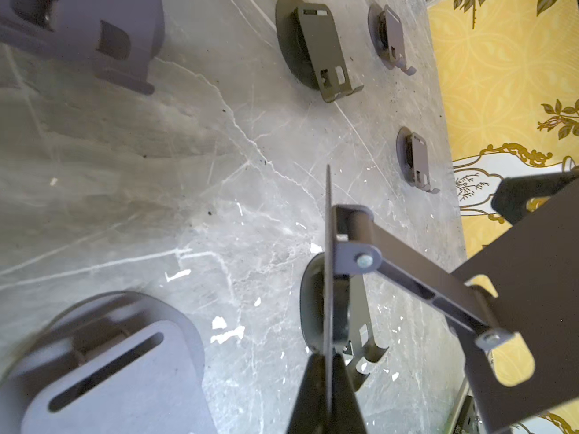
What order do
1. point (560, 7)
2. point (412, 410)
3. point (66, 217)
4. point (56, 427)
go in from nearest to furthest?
point (56, 427) < point (66, 217) < point (412, 410) < point (560, 7)

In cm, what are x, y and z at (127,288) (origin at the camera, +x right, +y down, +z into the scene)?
(-7.9, 3.3, 15.7)

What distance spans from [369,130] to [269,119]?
166mm

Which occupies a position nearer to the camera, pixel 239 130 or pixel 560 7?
pixel 239 130

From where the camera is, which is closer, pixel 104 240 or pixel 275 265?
pixel 104 240

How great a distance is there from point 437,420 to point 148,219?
0.46 metres

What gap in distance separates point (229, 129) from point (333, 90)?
0.12m

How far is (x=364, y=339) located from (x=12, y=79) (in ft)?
0.91

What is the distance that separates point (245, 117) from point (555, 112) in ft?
2.10

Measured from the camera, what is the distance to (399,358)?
1.137 feet

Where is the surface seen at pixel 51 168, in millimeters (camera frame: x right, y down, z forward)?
(-103, -20, 140)

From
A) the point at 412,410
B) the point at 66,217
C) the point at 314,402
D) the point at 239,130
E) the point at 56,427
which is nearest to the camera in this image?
the point at 314,402

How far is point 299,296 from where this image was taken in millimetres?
239

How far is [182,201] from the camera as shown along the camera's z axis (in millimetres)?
179

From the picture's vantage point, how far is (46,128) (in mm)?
140

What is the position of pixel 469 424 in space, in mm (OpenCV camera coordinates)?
(297, 320, 469)

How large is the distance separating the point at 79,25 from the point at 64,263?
0.319 feet

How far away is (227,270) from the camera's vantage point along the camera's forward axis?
196 millimetres

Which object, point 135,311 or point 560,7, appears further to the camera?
point 560,7

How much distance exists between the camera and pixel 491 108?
584mm

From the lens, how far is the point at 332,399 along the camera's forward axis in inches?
2.90

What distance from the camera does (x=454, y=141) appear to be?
0.64 m

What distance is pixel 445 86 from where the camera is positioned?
63.5 centimetres
